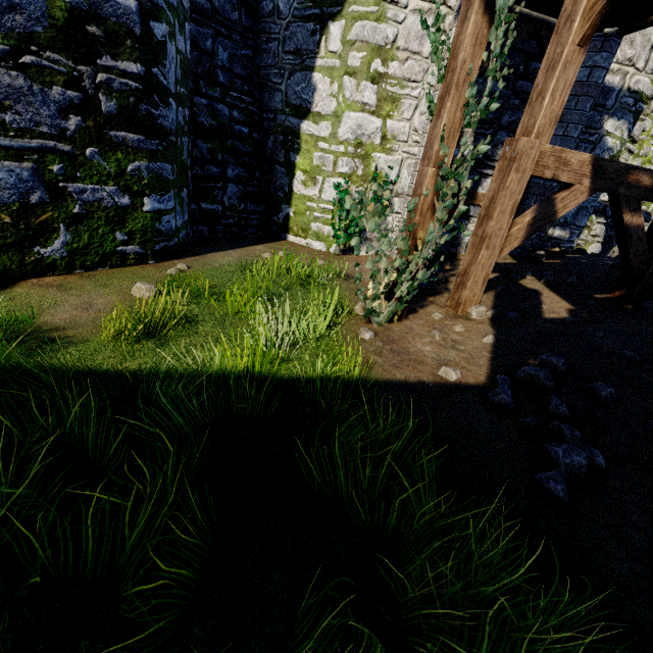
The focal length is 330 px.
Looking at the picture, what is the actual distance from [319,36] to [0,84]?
5661 millimetres

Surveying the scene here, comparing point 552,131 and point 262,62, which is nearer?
point 552,131

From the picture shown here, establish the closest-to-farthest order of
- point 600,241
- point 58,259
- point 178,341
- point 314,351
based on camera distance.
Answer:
point 178,341 → point 314,351 → point 58,259 → point 600,241

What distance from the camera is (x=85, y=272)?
4508 mm

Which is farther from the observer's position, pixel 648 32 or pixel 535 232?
pixel 648 32

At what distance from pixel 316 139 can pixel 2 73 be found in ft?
17.1

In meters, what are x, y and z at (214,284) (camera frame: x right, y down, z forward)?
(-1.69, -0.64, 4.93)

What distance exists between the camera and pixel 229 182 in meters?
7.46

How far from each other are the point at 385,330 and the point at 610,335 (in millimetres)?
3448

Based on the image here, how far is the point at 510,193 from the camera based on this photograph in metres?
4.54

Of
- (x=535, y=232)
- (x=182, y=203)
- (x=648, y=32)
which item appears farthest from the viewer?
(x=648, y=32)

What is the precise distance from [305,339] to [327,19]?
6636 mm

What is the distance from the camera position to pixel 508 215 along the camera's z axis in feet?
15.4

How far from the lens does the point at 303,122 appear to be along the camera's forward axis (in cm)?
728

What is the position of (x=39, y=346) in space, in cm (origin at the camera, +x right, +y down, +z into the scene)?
(-258, 18, 293)

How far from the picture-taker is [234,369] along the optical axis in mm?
2861

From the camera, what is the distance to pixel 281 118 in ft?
24.9

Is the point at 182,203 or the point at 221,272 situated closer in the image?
the point at 221,272

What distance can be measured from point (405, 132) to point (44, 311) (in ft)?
23.4

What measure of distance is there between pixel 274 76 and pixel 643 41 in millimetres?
7947

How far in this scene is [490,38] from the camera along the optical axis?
11.0 feet

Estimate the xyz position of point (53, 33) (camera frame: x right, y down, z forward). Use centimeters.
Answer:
(-288, -309, 344)

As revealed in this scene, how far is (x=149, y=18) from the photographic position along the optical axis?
13.5 feet
